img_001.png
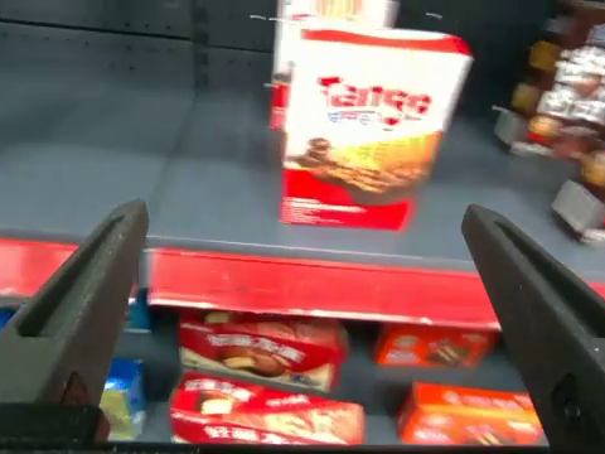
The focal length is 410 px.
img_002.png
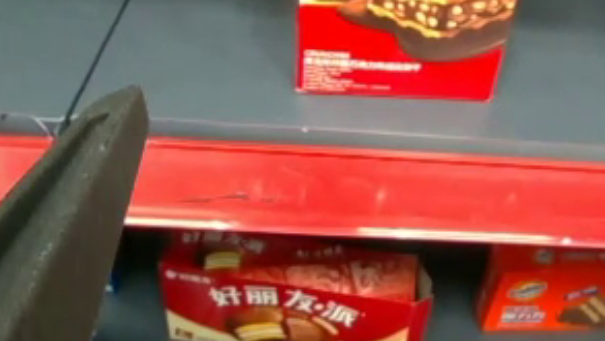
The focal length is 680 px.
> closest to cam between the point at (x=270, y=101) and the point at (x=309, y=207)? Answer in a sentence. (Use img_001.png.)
Between the point at (x=309, y=207) and the point at (x=270, y=101), the nearer to the camera turns out to be the point at (x=309, y=207).
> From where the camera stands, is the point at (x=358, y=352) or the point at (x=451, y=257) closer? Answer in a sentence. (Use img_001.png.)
Comparing how far the point at (x=358, y=352) and the point at (x=451, y=257) are from the camera, the nearer is the point at (x=451, y=257).
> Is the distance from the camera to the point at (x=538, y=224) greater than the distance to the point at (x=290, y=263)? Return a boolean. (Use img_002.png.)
False
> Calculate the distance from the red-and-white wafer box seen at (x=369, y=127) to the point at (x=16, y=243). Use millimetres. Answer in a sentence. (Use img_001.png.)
The red-and-white wafer box seen at (x=369, y=127) and the point at (x=16, y=243) sit about 249 millimeters from each other.
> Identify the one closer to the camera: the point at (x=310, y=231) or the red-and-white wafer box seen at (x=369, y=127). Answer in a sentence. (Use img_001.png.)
In the depth comparison of the point at (x=310, y=231) and the red-and-white wafer box seen at (x=369, y=127), the closer one is the red-and-white wafer box seen at (x=369, y=127).
